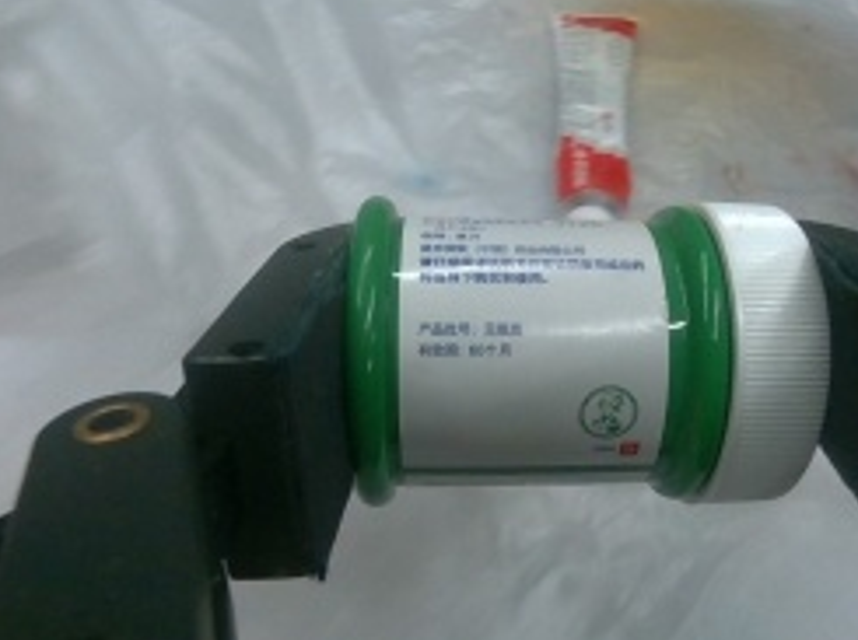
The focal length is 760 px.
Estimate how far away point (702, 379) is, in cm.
9.2
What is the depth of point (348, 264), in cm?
9.1
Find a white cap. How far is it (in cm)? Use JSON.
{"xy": [768, 351], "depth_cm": 9.2}
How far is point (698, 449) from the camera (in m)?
0.09
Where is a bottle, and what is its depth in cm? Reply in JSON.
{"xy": [530, 351], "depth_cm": 8.8}
